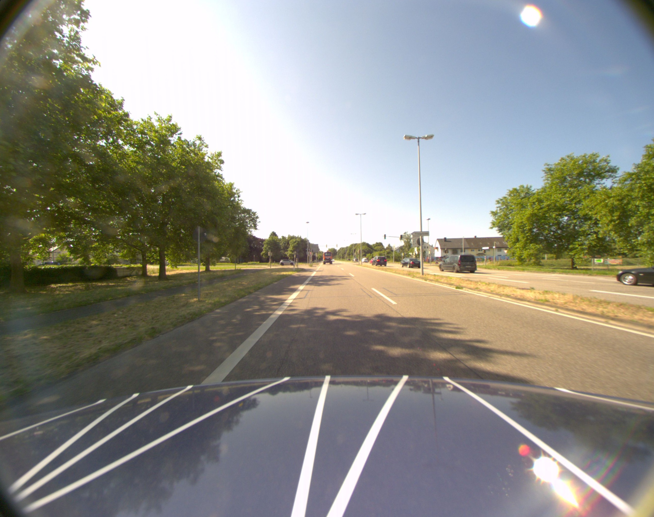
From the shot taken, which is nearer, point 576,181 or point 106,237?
point 106,237

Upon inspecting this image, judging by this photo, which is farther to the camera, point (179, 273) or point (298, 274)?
point (179, 273)

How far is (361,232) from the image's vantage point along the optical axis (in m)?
45.8

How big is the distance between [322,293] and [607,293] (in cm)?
1208

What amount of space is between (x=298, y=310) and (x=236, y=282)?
10740 mm

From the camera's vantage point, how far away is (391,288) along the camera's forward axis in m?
12.2

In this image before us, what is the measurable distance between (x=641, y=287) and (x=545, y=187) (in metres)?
32.1

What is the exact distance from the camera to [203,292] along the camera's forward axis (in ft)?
40.9

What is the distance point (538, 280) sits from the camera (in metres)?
15.3

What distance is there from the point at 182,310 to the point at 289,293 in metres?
4.48

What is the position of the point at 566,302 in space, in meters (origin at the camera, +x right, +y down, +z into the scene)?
(7.19, 1.25, 6.95)

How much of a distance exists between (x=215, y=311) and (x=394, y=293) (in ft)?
24.1

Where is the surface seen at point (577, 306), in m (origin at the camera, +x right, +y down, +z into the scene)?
(7.18, 1.29, 6.62)

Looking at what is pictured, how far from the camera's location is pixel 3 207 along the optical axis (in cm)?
832

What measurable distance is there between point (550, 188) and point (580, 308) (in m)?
41.1

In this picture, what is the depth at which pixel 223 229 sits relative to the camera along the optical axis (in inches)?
795

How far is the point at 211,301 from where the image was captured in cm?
954

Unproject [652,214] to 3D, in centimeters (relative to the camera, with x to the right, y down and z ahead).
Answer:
(2917, -420, 2069)

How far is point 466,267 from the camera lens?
67.3ft

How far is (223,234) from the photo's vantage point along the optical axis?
2084 centimetres

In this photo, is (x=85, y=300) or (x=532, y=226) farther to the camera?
(x=532, y=226)

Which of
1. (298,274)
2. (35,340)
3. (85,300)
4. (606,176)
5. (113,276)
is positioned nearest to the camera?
(35,340)

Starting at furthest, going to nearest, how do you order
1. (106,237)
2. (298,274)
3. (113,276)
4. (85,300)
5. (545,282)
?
1. (113,276)
2. (298,274)
3. (106,237)
4. (545,282)
5. (85,300)
